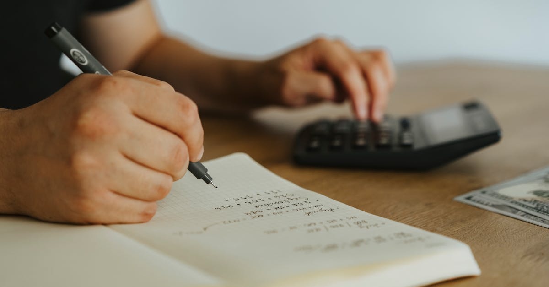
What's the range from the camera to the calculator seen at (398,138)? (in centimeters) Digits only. 56.5
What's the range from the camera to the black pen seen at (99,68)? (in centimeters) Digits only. 45.6
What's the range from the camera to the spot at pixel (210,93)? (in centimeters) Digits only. 77.1
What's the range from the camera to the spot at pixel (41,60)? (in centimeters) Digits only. 73.8
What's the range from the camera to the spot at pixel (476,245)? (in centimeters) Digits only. 42.3
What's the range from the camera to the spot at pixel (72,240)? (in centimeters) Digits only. 40.6
